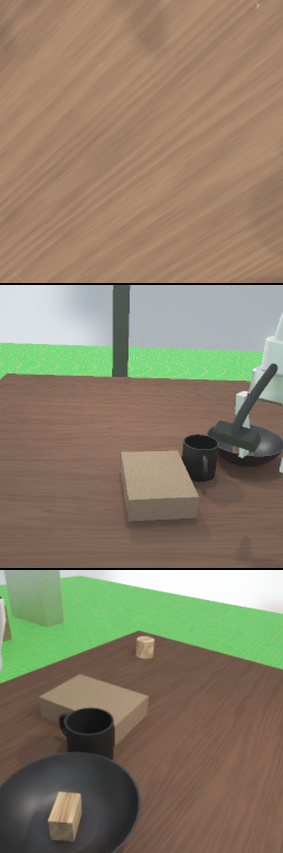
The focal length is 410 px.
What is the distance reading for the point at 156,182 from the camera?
0.255 meters

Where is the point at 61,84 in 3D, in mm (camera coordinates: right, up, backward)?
(-43, 31, -230)

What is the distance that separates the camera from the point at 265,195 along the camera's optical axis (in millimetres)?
251

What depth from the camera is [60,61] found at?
0.733ft

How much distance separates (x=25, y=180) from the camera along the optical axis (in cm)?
26.5

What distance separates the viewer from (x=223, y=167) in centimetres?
24.4

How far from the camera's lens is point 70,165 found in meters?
0.256

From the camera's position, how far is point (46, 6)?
0.210 metres

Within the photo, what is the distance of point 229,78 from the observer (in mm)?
216

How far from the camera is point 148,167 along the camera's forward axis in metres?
0.250
